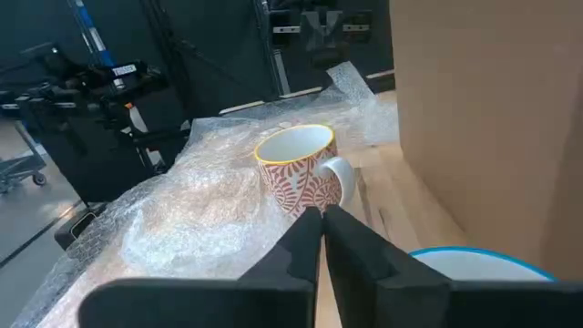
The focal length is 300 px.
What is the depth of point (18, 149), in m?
3.41
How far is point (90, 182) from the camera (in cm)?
214.1
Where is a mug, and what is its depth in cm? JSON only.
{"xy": [308, 176], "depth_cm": 26.9}
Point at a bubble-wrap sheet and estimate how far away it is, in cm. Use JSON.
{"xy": [177, 242], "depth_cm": 33.4}
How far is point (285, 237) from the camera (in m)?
0.08
